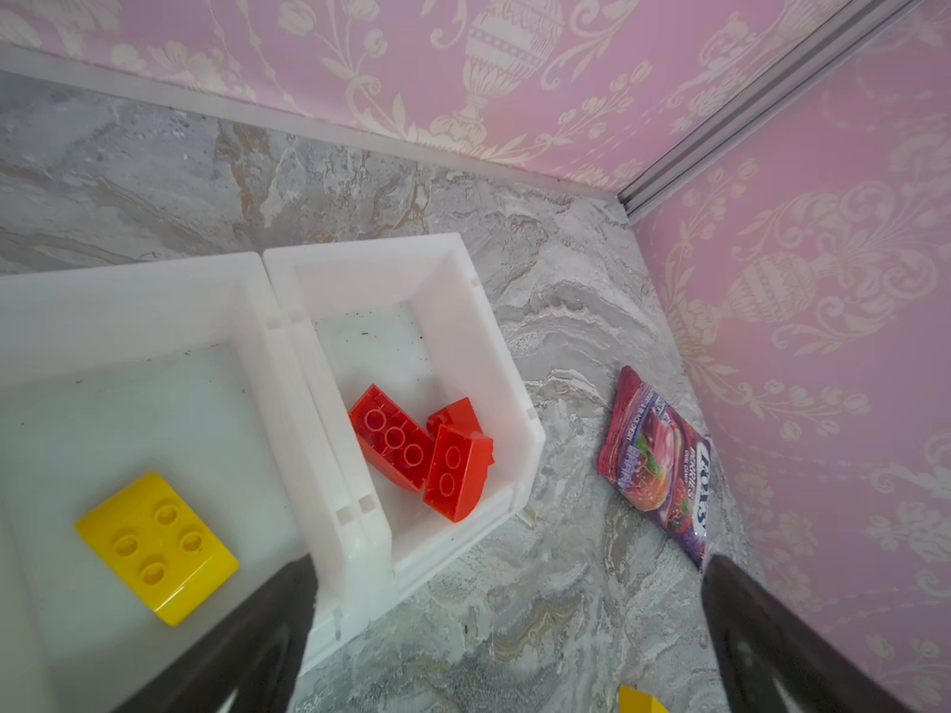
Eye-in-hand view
<question>If the left and right halves of the photo were swapped, would the yellow lego located at x=142, y=530 end up in the right half?</question>
<answer>yes</answer>
<question>Starting at the small red square plastic brick located at x=396, y=444 in the picture, which direction, left or right, leads horizontally to the yellow lego located at x=142, y=530?</question>
<answer>left</answer>
